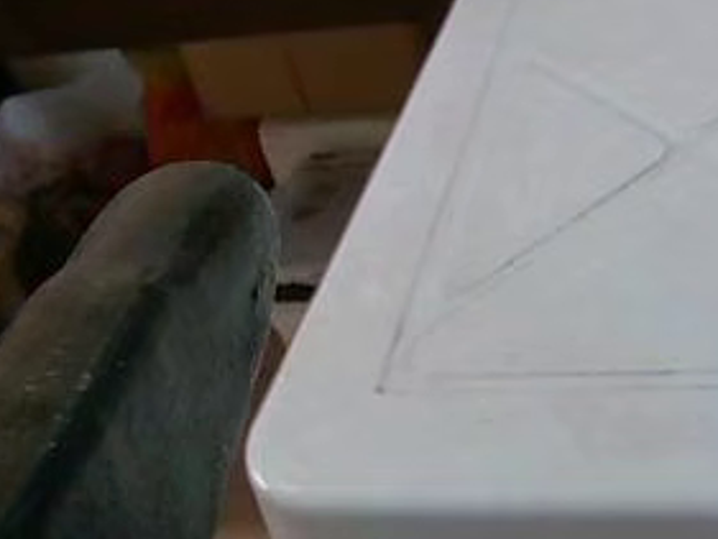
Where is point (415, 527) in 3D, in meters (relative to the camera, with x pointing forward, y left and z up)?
(0.215, -0.012, -0.051)

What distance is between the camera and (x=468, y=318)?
251mm

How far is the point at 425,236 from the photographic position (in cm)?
28.4

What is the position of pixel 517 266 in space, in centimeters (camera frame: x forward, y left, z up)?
(26.1, -4.0, 0.1)

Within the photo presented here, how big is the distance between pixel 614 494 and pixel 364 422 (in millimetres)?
59

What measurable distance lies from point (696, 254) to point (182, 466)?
190 mm

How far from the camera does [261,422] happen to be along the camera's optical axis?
244 millimetres

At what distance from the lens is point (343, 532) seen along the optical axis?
0.223 metres

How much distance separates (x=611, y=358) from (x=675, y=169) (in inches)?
3.05

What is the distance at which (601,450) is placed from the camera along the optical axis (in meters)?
0.206

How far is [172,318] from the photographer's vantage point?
0.266ft

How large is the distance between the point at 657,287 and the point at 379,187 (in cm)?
9.9

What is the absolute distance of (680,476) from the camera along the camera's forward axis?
196 mm

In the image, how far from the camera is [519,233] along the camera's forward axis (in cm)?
27.4

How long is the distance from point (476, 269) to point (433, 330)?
0.077ft

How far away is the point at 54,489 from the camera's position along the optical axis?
6.6 cm

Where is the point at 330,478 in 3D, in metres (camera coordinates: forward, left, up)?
(0.222, 0.005, -0.042)

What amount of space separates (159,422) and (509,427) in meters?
0.149
